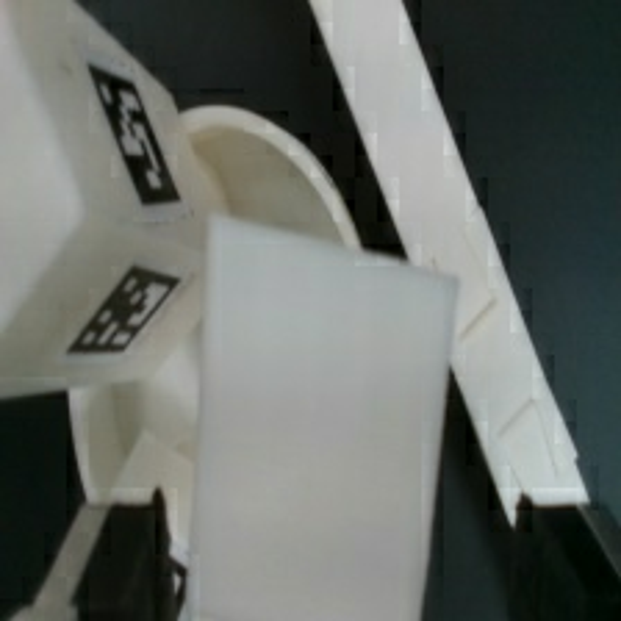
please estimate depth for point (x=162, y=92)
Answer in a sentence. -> From the lens, point (x=162, y=92) is about 5 inches away.
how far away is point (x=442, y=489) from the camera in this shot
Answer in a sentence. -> Point (x=442, y=489) lies at roughly 6 inches from the camera.
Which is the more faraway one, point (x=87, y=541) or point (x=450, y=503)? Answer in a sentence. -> Depth comparison of point (x=87, y=541) and point (x=450, y=503): the farther is point (x=450, y=503).
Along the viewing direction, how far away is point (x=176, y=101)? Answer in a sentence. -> Point (x=176, y=101) has a depth from the camera of 6 inches.
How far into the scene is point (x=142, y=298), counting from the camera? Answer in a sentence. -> From where the picture was taken, point (x=142, y=298) is about 4 inches away.
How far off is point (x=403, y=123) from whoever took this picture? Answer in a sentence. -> The estimated depth of point (x=403, y=123) from the camera is 5 inches.
